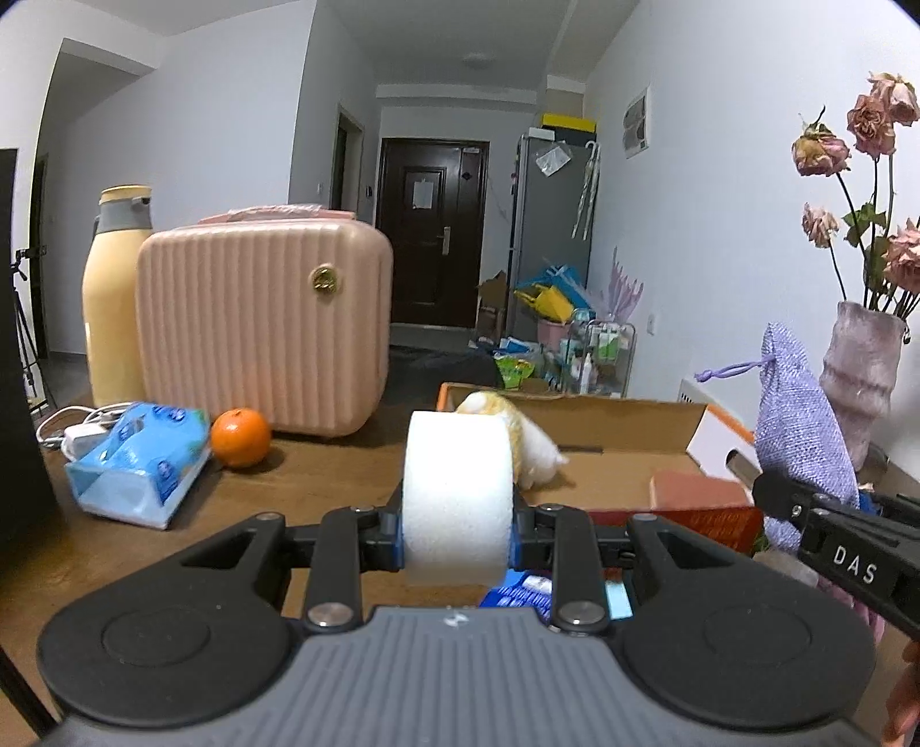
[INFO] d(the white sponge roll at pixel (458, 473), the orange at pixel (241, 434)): 13.1in.
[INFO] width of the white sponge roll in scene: 1.1in.
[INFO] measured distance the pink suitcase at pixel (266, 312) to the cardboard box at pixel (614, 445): 16.4in.
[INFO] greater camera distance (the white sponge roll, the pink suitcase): The pink suitcase.
